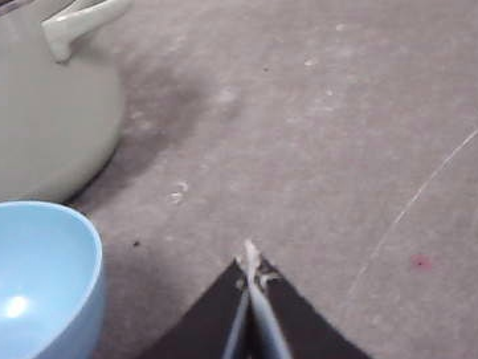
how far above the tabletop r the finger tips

around 12.4 centimeters

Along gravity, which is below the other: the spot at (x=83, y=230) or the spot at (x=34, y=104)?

the spot at (x=83, y=230)

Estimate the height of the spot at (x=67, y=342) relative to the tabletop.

around 4.9 centimeters

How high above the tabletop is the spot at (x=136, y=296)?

around 0.0 centimeters

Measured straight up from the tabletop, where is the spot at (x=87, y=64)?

around 8.6 centimeters

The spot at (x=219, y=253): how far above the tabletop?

around 0.0 centimeters

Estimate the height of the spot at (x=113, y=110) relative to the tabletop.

around 4.6 centimeters

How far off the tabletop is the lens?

around 21.6 centimeters

